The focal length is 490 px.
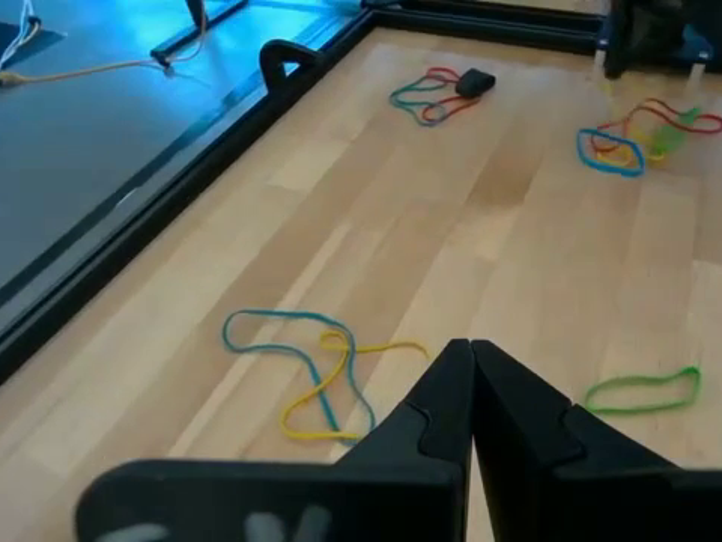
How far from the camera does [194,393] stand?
339mm

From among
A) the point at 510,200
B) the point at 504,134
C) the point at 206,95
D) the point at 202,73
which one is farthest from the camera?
the point at 202,73

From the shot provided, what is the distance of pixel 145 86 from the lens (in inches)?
106.38

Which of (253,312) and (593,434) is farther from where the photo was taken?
(253,312)

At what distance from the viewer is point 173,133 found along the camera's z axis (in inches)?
92.93

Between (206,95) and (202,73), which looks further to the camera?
(202,73)

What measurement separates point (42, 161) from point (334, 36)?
2169 millimetres

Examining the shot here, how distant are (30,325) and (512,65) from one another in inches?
21.71

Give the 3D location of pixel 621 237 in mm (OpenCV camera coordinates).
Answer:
(213, -28, 378)

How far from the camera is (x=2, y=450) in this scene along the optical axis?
1.086 feet

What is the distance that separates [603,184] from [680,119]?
143mm

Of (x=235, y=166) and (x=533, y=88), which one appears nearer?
(x=235, y=166)

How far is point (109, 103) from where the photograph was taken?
8.557 ft

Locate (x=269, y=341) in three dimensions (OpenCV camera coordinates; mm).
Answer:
(-65, 51, 358)

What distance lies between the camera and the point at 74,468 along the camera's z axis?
0.32 metres

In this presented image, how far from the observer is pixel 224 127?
53.1 cm

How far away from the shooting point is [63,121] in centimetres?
253.0

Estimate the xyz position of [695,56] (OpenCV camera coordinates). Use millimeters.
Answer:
(373, -240, 507)

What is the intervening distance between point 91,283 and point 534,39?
0.56 m

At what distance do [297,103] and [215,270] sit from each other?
10.10 inches

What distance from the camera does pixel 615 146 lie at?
0.45m

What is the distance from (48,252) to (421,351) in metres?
1.95

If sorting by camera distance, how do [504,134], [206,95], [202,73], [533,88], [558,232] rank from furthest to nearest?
[202,73]
[206,95]
[533,88]
[504,134]
[558,232]
